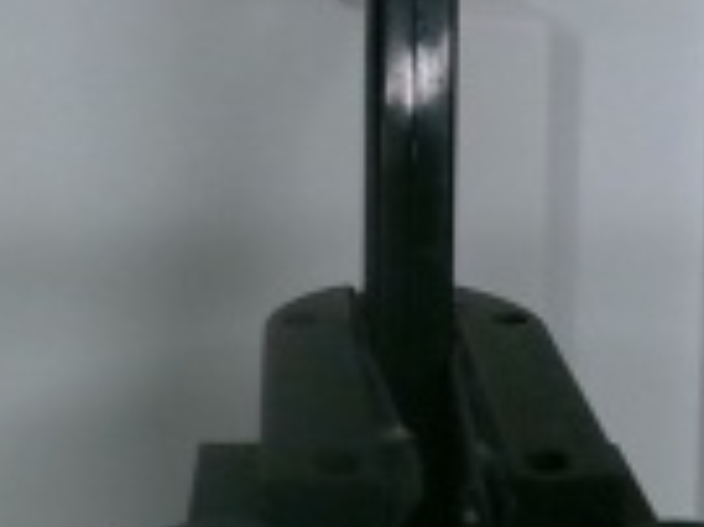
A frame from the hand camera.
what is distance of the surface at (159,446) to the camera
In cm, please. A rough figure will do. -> 26 centimetres
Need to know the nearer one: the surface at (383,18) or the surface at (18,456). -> the surface at (383,18)
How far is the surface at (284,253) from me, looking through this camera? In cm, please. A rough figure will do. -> 27 centimetres
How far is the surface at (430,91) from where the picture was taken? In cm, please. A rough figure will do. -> 10 centimetres
